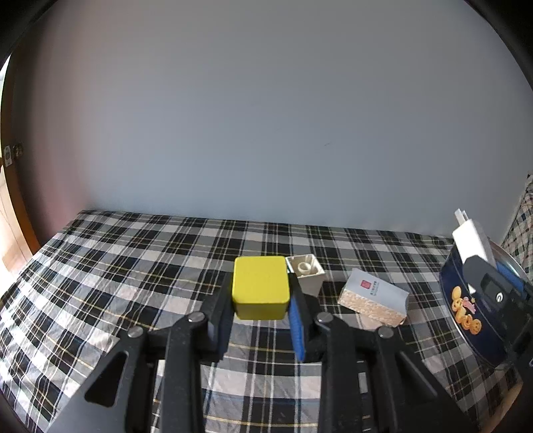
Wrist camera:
Which side edge of the frame is the black-and-white plaid cloth at pixel (115, 271) farthest from: left or right? right
As a diptych made by cutting this image in two, which panel omits the part of the black-and-white plaid cloth at pixel (115, 271), right or left? right
